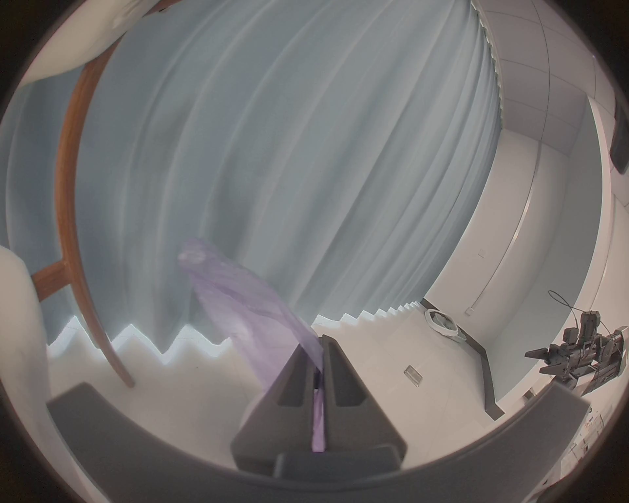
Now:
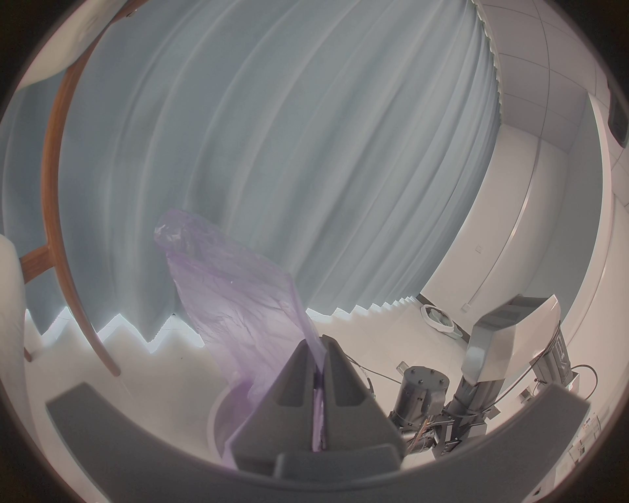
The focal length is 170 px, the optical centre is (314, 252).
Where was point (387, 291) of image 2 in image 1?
[392, 297]
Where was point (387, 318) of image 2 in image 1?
[392, 323]
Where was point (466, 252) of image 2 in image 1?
[468, 256]
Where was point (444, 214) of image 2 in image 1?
[448, 220]
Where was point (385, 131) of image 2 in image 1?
[395, 143]
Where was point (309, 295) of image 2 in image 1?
[321, 302]
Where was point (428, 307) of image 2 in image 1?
[431, 312]
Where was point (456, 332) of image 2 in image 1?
[460, 336]
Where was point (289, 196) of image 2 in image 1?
[305, 208]
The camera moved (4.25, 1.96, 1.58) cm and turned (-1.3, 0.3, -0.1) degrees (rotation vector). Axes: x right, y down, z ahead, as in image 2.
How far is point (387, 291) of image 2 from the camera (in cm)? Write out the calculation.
In image 1: (392, 297)
Lens distortion: small
With the camera's turn undone = (392, 297) rotated by (1.3, -0.3, 0.1) degrees = (390, 293)
Shift in x = 390 − 387 = 3 px, too small to triangulate
Depth by eye ≈ 114.9 cm
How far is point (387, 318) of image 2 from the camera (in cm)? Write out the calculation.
In image 1: (392, 323)
Lens distortion: too large to triangulate
Depth by eye ≈ 118.1 cm
